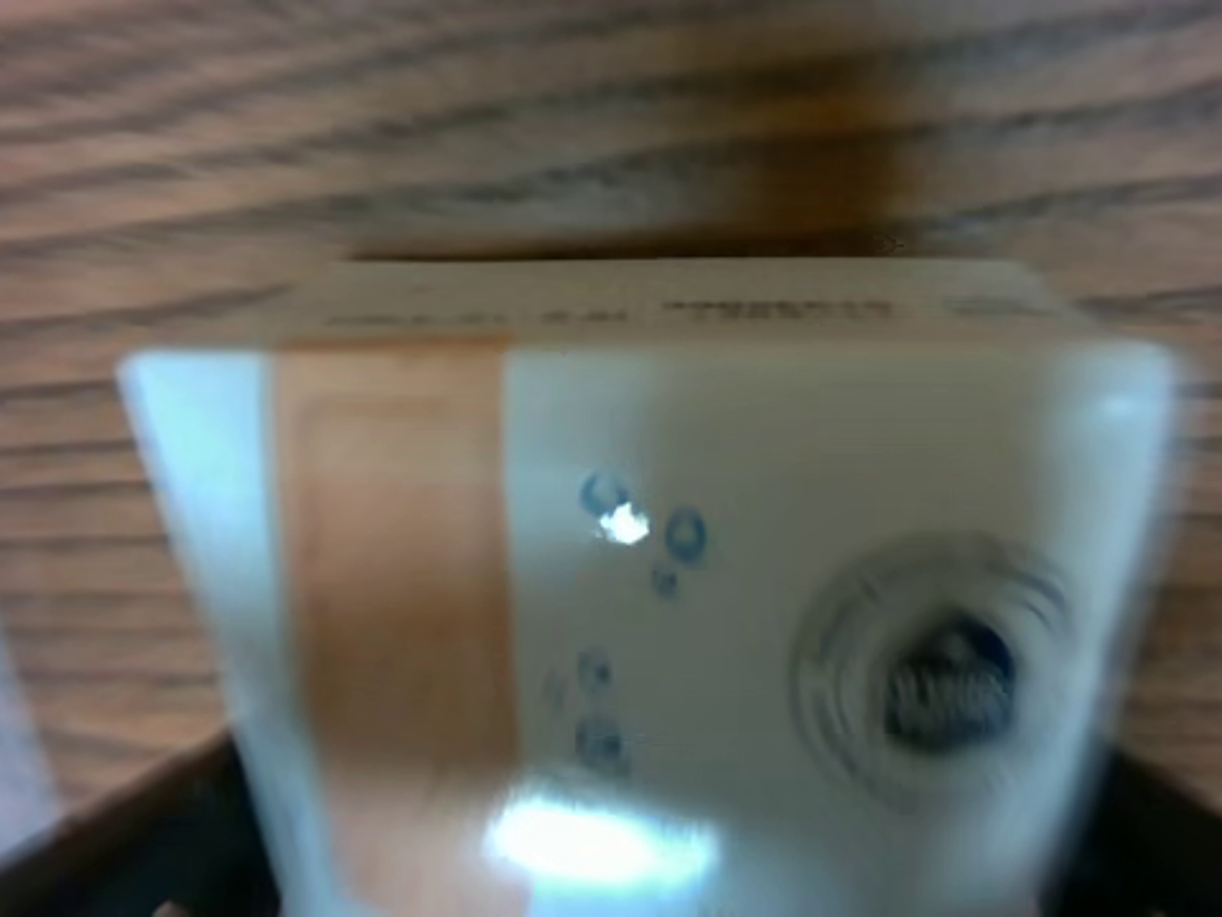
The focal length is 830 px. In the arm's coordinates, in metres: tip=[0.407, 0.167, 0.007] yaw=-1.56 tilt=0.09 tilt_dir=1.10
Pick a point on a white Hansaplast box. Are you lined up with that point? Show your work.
White Hansaplast box: at (665, 536)
Where the gripper would land: (658, 674)
Gap right in the picture ≈ 0.003 m
Gap up in the picture ≈ 0.039 m
Picture right, in the arm's axes = (cos(yaw), sin(yaw)) = (cos(-1.56), sin(-1.56)) = (0.011, -1.000)
Picture up, in the arm's axes = (-sin(yaw), cos(yaw)) = (1.000, 0.011)
Move = gap right × picture right + gap up × picture up = 0.003 × (0.011, -1.000) + 0.039 × (1.000, 0.011) = (0.039, -0.003) m
Goal = tip + move = (0.407, 0.167) + (0.039, -0.003) = (0.446, 0.164) m
Length of the move = √(0.039² + (-0.003)²) = 0.039 m
Lined up (within 0.02 m)? 0.039 ≥ 0.02, so no
